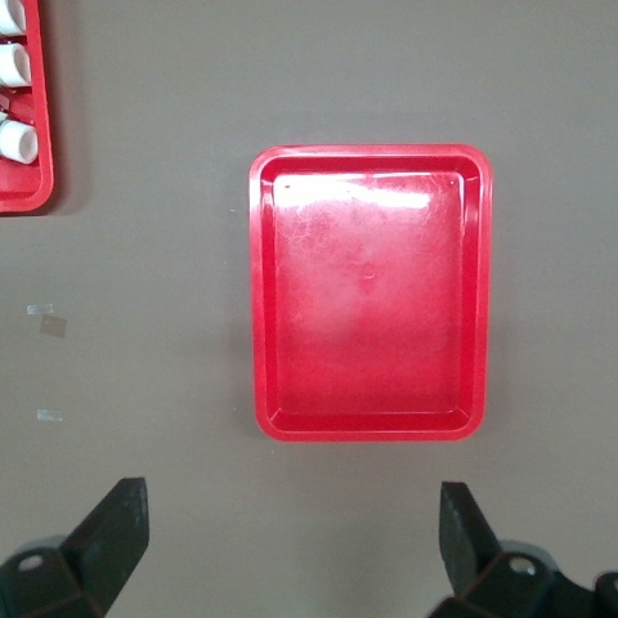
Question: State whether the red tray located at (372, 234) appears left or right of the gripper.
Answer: Right

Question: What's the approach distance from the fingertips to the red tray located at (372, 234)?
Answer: 42.3 cm

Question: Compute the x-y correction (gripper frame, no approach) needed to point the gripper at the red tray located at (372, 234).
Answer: Right by 6.2 cm; up by 9.9 cm

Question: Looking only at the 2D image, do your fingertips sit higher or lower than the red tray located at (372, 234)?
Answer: Lower

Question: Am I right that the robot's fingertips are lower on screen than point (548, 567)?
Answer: No

